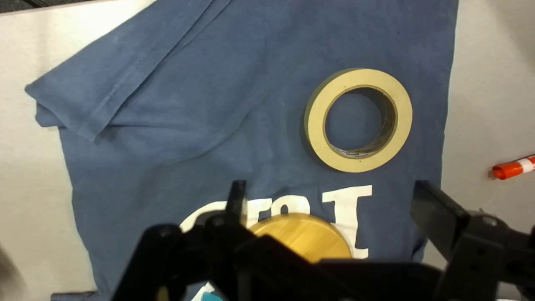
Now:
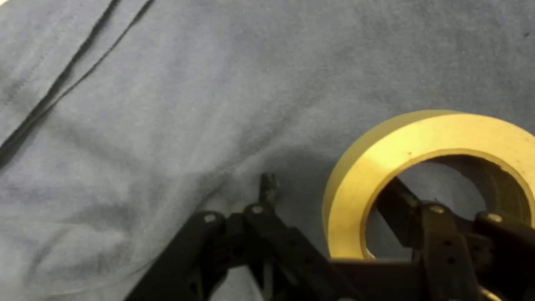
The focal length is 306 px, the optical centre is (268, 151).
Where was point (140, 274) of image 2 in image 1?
[206, 156]
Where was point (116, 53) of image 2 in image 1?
[201, 34]
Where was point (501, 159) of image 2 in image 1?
[383, 90]
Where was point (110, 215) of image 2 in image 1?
[192, 122]
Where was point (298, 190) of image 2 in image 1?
[292, 108]
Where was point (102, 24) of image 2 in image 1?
[196, 18]
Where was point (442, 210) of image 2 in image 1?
on the gripper
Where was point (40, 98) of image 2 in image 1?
[161, 56]
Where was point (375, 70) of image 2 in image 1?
[331, 47]
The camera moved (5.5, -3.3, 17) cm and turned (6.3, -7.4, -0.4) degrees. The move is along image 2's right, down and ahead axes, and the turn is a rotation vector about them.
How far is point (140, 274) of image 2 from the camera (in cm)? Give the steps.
Same point in image 1: (206, 156)
Lens distortion: small
With the camera's turn undone = (206, 156) rotated by (-6.3, 7.4, 0.4) degrees = (246, 189)
Disparity in x = 246 - 140 = 106 px
Pixels from centre = 246 - 268 = -22 px
Depth = (focal length * move right - pixels from centre * move ahead) / disparity = (306 * 5.5 - (-22) * 17) / 106 = (1683 - (-374)) / 106 = 2057 / 106 = 19.4 cm
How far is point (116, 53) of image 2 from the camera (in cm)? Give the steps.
Same point in image 1: (201, 34)
Lens distortion: small
With the camera's turn undone = (201, 34) rotated by (-6.3, 7.4, 0.4) degrees = (244, 73)
Disparity in x = 244 - 116 = 128 px
Pixels from centre = 244 - 268 = -24 px
Depth = (focal length * move right - pixels from centre * move ahead) / disparity = (306 * 5.5 - (-24) * 17) / 128 = (1683 - (-408)) / 128 = 2091 / 128 = 16.3 cm
